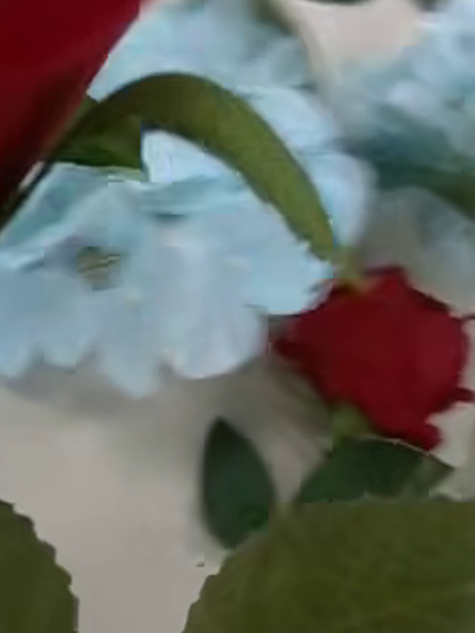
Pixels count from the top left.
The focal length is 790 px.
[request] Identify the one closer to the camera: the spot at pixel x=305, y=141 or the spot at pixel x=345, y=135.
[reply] the spot at pixel x=305, y=141
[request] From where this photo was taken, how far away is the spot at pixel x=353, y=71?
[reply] 43 cm
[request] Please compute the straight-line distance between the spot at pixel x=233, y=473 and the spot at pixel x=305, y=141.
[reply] 15 cm
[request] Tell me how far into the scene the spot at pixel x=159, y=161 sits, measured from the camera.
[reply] 24 cm
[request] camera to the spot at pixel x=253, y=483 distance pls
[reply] 34 cm
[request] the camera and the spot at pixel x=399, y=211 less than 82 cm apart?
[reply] yes
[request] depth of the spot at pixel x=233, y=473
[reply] 34 cm
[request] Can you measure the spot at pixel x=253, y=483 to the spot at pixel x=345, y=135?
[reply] 18 cm
